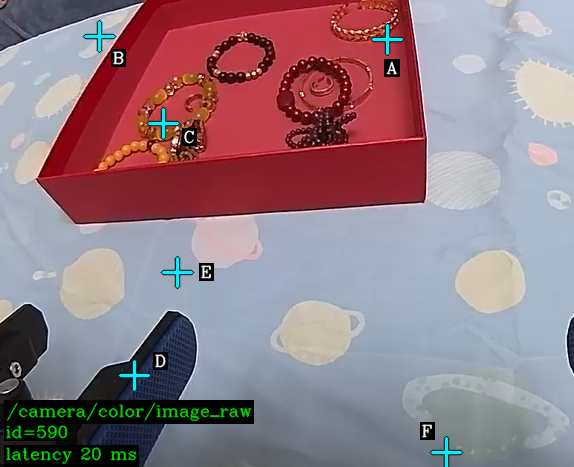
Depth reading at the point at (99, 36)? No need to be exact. 48 cm
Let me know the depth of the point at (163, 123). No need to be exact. 35 cm
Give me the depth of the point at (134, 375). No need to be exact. 8 cm
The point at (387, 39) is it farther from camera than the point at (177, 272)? yes
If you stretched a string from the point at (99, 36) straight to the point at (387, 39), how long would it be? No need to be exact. 35 cm
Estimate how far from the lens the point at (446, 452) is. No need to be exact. 17 cm
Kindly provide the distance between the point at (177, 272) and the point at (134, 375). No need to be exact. 18 cm
